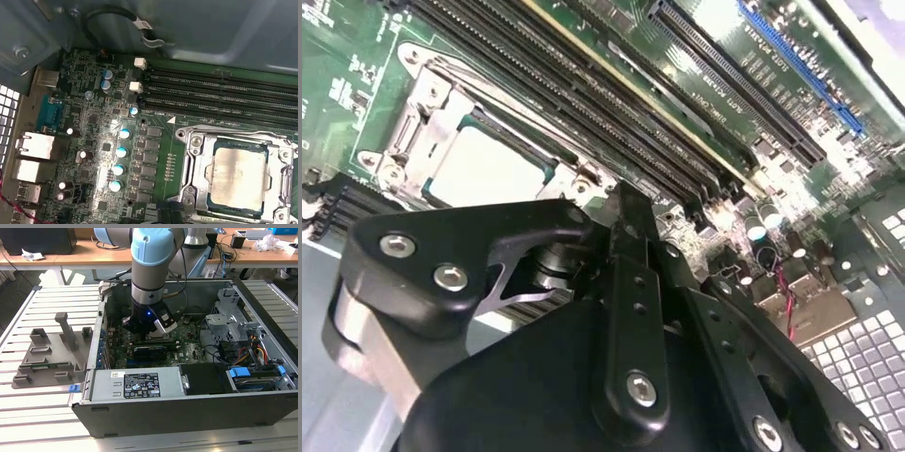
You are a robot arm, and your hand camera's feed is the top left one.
**Estimate how far the point at (208, 87) lies from the motherboard socket at (236, 175) in the physical scene.**
75 mm

**What depth would a depth sensor at the camera report for the motherboard socket at (236, 175)?**
168 mm

**How much larger is the depth of the point at (96, 163) than that of the point at (81, 2)?**
38 mm

